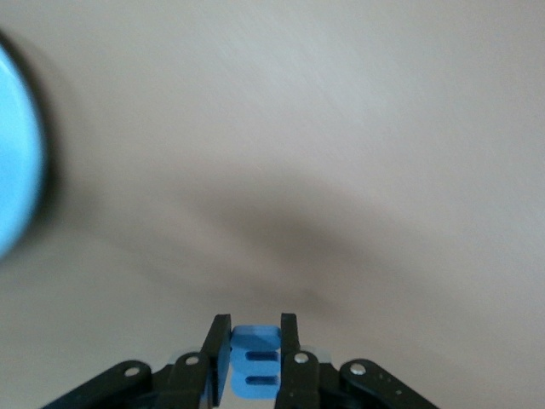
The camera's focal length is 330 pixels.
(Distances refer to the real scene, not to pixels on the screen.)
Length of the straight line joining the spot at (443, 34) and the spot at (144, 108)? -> 7.7 inches.
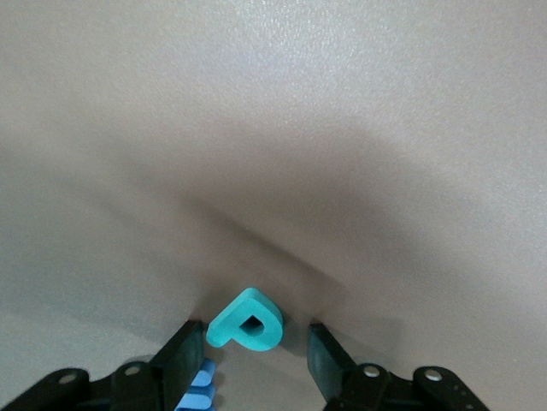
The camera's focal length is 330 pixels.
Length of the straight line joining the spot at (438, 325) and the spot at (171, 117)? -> 5.6 inches.
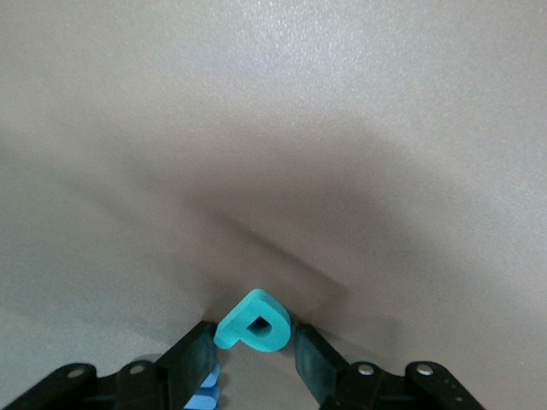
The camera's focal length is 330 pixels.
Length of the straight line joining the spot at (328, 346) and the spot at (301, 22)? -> 4.6 inches.
